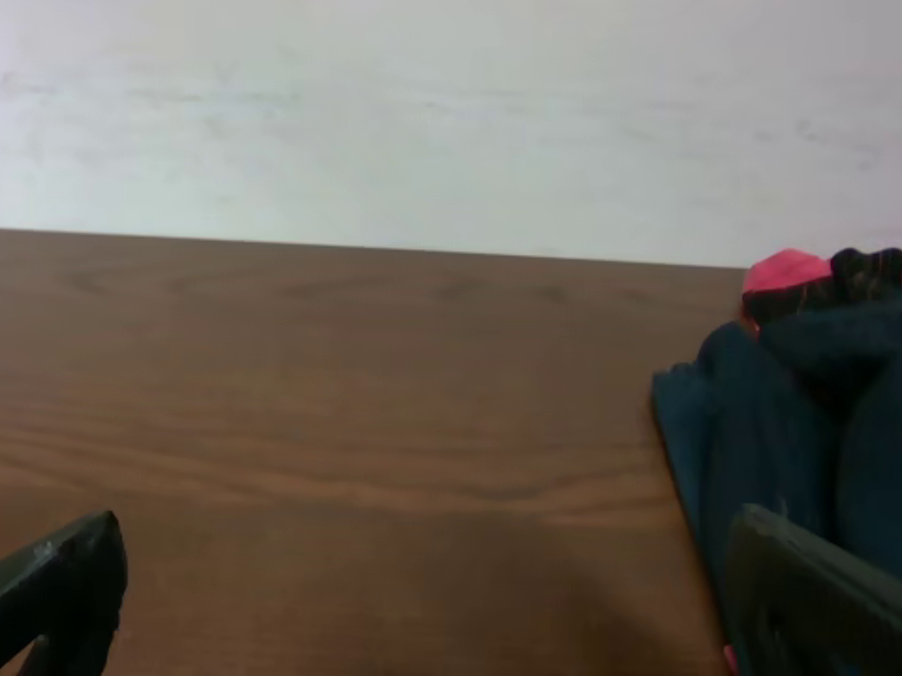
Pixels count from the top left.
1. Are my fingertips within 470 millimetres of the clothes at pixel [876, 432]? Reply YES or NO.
YES.
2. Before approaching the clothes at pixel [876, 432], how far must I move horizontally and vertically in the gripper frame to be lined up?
253 millimetres to the right / 118 millimetres down.
